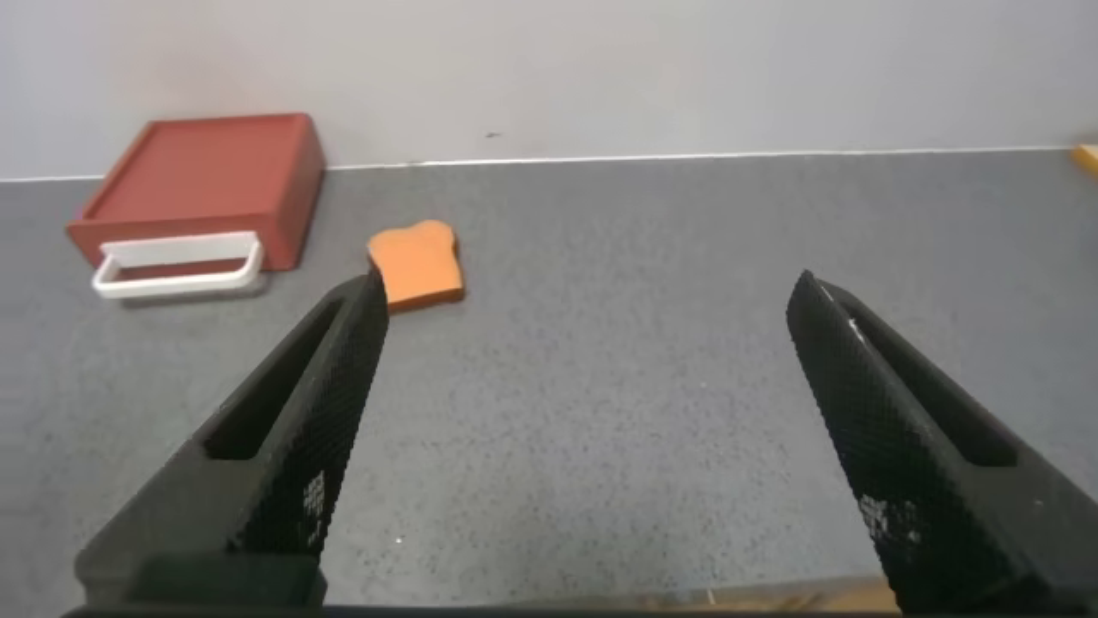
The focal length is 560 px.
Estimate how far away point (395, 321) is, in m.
0.556
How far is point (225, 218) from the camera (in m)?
0.546
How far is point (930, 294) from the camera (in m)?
0.585
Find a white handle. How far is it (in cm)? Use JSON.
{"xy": [180, 249], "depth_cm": 55.9}
